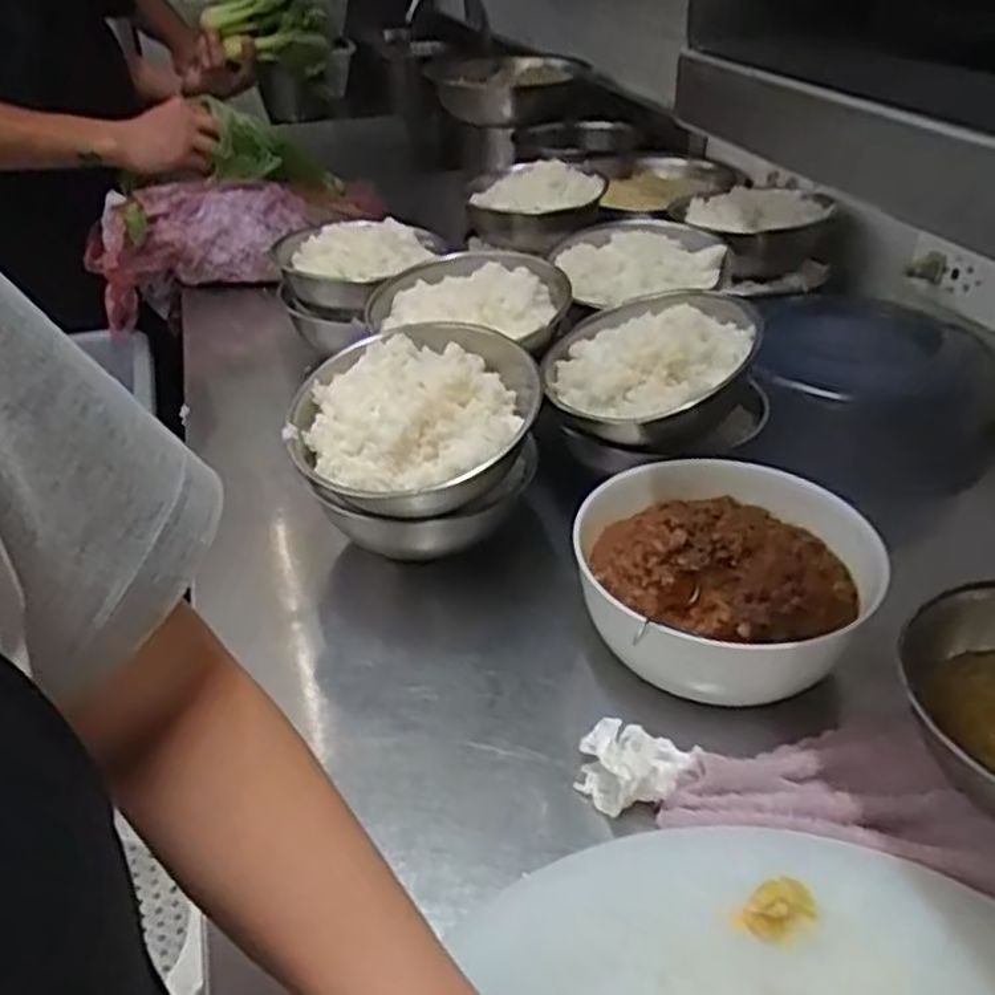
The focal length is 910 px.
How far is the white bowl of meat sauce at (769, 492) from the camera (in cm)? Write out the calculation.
Edges: (578, 578), (890, 578)
Actual span ≈ 19.6 cm
Apparent span = 890 - 578 = 312 px
Depth = focal length * actual span / apparent span = 910 * 19.6 / 312 = 57.2 cm
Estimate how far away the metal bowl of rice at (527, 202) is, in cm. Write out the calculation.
Edges: (466, 205), (599, 205)
Actual span ≈ 15.7 cm
Apparent span = 599 - 466 = 133 px
Depth = focal length * actual span / apparent span = 910 * 15.7 / 133 = 107.4 cm
